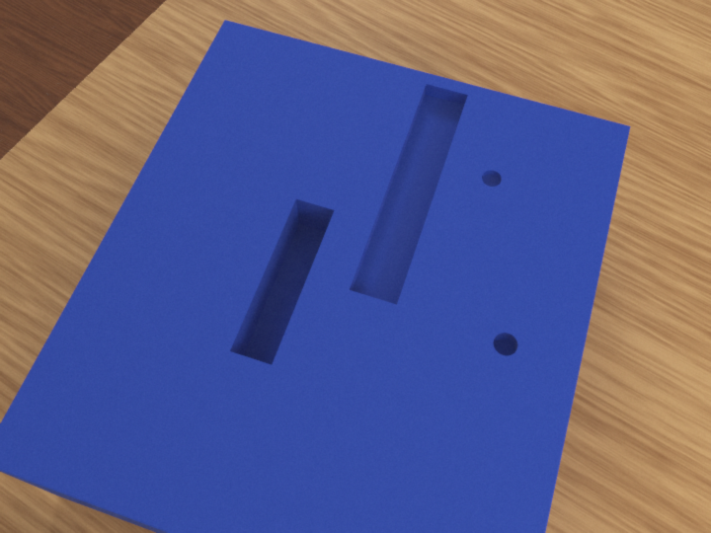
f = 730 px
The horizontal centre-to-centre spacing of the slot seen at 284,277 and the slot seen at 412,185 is 6.8 centimeters.
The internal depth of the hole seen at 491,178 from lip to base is 0.3 centimeters.
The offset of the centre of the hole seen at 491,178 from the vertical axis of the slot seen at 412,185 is 3.4 centimeters.
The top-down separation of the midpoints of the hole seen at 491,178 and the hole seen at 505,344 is 7.4 centimeters.
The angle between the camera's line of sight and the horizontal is 64 deg.
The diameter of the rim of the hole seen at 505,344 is 0.9 centimeters.
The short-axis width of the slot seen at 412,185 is 2.0 centimeters.
